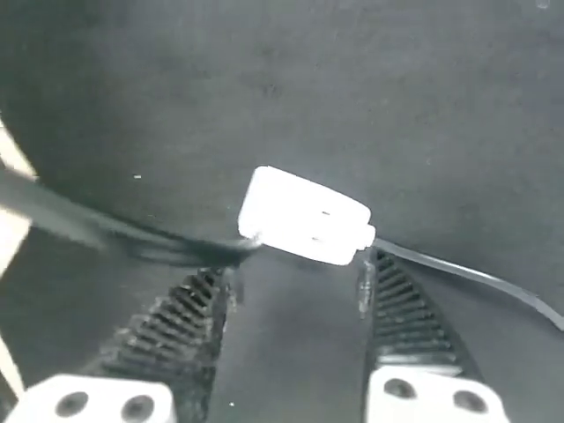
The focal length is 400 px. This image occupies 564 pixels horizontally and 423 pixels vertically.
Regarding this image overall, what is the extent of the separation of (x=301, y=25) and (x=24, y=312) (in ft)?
0.58

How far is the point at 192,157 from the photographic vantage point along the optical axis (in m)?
0.17

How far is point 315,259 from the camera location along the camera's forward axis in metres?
0.17

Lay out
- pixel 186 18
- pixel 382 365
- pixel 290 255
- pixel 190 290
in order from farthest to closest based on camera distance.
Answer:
pixel 290 255 → pixel 186 18 → pixel 190 290 → pixel 382 365

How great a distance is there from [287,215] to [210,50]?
76 millimetres

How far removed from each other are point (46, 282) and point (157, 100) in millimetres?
95

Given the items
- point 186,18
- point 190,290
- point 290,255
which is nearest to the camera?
point 190,290

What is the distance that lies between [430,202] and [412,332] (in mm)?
111

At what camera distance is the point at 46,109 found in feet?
0.54

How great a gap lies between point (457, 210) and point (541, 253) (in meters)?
0.05

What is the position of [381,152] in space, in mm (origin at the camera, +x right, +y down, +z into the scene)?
(47, -24, 182)

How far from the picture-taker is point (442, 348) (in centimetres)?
8.7

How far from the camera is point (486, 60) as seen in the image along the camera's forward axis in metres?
0.18

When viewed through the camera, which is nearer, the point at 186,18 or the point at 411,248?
the point at 186,18

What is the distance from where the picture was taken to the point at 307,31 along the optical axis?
0.17 metres

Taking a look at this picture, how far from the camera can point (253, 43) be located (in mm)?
168

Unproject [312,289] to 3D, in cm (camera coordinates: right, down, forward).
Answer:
(1.7, 4.0, 19.2)

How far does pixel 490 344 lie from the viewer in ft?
0.68

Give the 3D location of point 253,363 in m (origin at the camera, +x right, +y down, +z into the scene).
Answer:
(-0.012, 0.077, 0.197)

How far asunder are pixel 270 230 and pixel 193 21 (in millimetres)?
91

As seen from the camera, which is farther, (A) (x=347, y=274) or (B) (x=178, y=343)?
(A) (x=347, y=274)

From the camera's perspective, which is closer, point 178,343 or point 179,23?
point 178,343

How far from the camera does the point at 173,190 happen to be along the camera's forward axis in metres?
0.18
